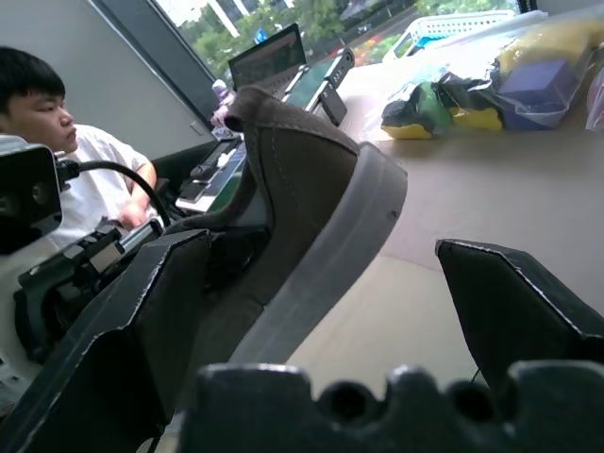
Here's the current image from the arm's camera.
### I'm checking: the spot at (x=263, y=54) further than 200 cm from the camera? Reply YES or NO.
NO

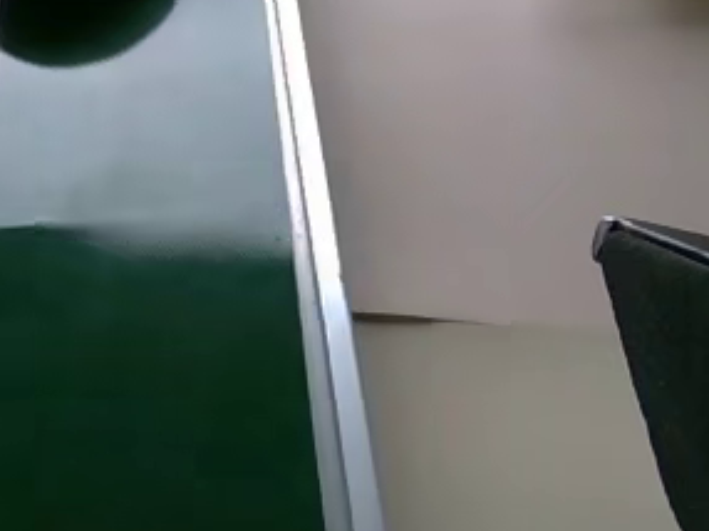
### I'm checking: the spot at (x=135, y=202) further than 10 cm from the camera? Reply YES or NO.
YES

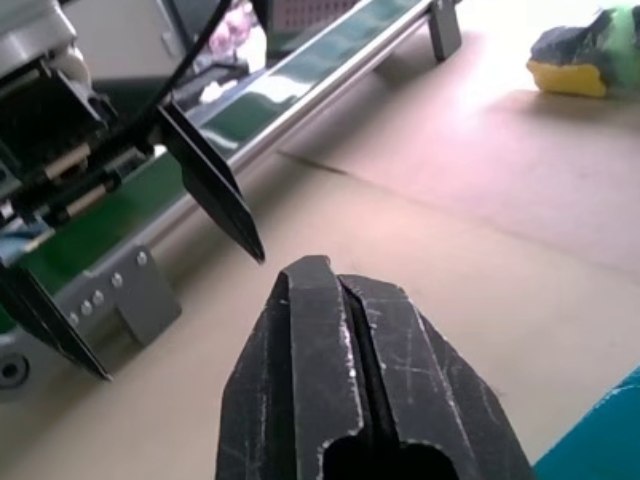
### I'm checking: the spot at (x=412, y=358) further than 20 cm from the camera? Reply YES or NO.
NO

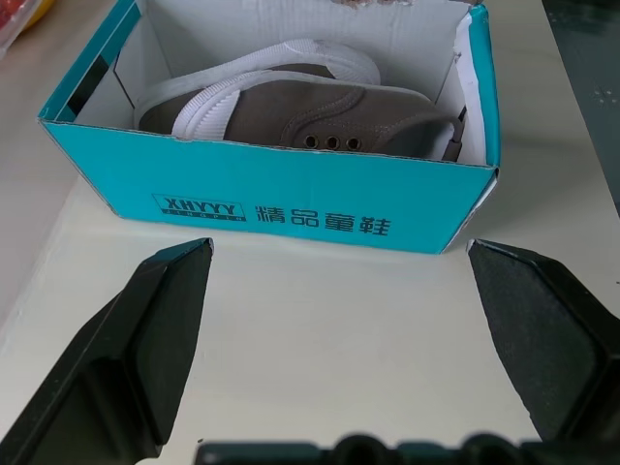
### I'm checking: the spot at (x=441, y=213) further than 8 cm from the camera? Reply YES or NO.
YES

